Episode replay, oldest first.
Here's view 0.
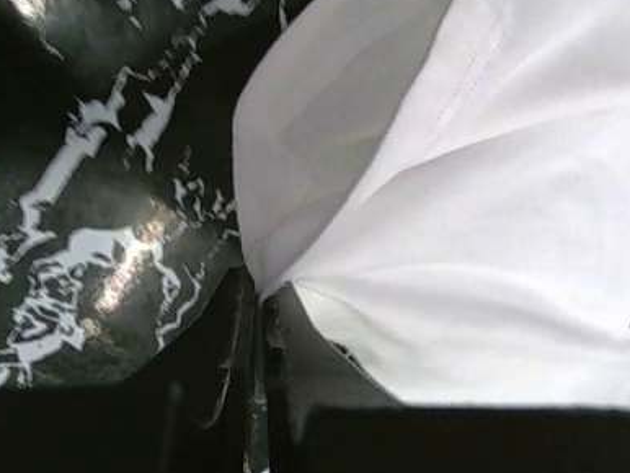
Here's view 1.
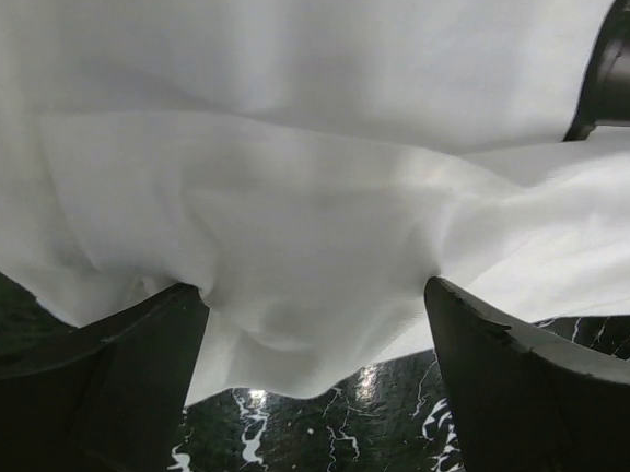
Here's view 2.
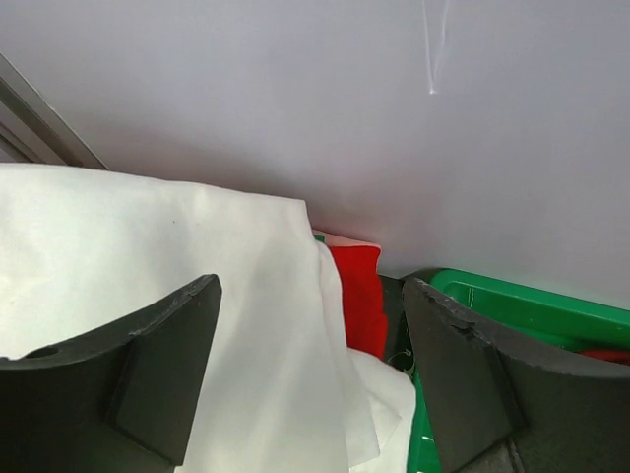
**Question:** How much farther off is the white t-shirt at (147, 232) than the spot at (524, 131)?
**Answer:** 1.1 inches

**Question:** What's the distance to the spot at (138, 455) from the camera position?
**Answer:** 3.4 inches

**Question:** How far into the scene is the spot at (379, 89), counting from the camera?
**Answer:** 6.1 inches

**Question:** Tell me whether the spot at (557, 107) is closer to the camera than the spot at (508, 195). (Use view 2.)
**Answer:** yes

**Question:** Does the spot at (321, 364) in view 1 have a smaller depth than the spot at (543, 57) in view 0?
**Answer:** yes

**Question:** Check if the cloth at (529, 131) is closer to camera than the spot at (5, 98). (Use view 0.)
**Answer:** no

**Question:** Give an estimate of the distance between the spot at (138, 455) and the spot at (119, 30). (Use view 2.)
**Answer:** 6.4 inches

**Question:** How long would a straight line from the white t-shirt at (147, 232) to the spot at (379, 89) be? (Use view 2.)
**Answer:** 4.8 inches

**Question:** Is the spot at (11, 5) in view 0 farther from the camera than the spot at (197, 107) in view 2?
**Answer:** no

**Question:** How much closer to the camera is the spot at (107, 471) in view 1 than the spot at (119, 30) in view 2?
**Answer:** 3.0 inches

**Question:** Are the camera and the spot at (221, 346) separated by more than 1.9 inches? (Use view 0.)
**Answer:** yes

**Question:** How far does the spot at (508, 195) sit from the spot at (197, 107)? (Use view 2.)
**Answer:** 6.5 inches

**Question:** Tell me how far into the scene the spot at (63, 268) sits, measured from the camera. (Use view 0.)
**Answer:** 6.9 inches

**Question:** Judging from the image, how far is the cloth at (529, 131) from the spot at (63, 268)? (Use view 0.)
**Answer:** 7.0 inches

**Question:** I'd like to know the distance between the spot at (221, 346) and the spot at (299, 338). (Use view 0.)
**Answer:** 0.5 inches

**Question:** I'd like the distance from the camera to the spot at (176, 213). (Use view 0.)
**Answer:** 7.4 inches

